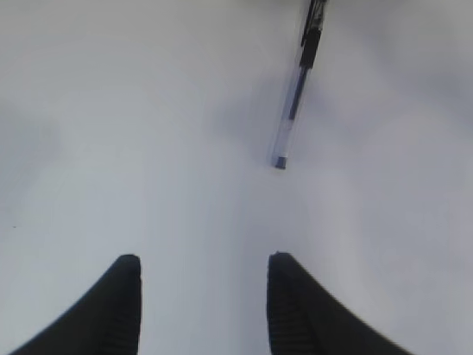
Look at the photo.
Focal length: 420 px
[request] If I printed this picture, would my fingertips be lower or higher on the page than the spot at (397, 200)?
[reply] lower
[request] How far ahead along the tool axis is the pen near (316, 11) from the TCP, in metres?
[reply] 0.258 m
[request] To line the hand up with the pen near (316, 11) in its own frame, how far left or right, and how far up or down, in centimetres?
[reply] 9.0 cm to the right and 7.0 cm up
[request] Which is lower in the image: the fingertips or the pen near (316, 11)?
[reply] the fingertips
